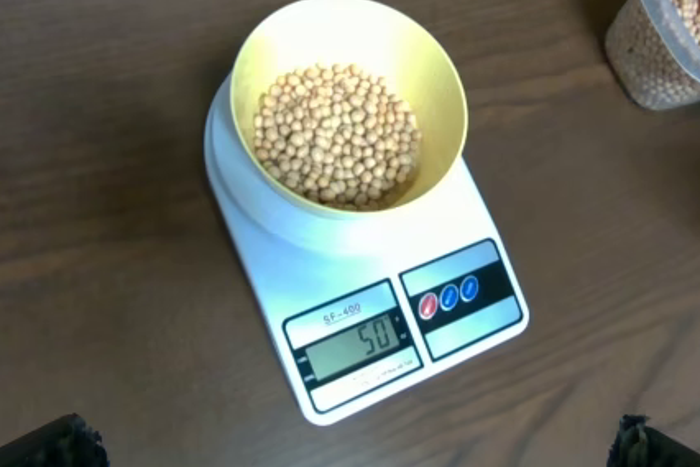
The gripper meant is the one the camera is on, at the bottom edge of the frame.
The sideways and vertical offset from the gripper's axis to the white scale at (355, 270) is 0.2 cm left and 6.3 cm down.
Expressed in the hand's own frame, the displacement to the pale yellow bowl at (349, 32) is 0.6 cm left, 6.0 cm up and 24.7 cm forward.
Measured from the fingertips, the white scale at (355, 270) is 21.1 cm away.
